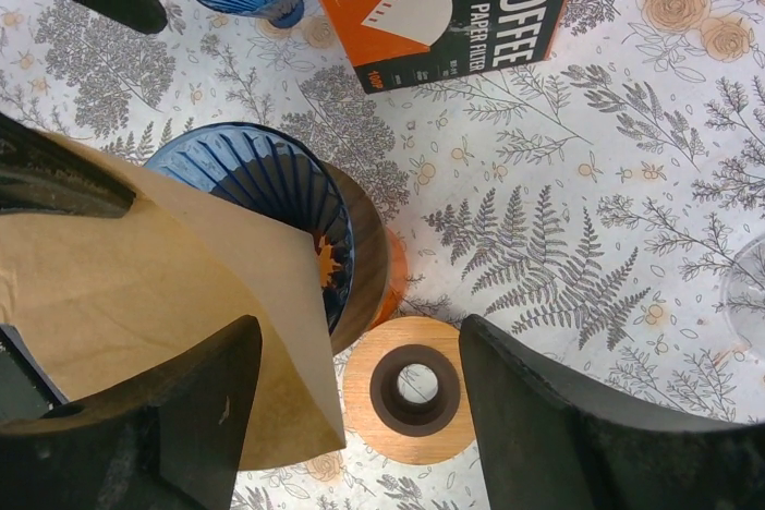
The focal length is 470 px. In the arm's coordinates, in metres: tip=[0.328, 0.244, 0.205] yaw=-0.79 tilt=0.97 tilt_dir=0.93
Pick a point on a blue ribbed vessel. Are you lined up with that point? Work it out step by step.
Blue ribbed vessel: pixel (243, 162)
Spot straight below the gripper: (419, 312)
Error right in the image ≈ -0.052 m
Error up in the image ≈ 0.063 m
Image right, in the arm's axes = (cos(yaw), sin(yaw)) = (cos(-0.79), sin(-0.79)) = (0.704, -0.710)
Image up, in the arm's axes = (-sin(yaw), cos(yaw)) = (0.710, 0.704)
Move = error right * image right + error up * image up = -0.052 * (0.704, -0.710) + 0.063 * (0.710, 0.704) = (0.008, 0.081) m
New position = tip + move = (0.328, 0.244) + (0.008, 0.081) = (0.336, 0.325) m
Distance to move = sqrt(0.008^2 + 0.081^2) = 0.081 m
Lined up (within 0.02 m)? 0.081 >= 0.02, so no
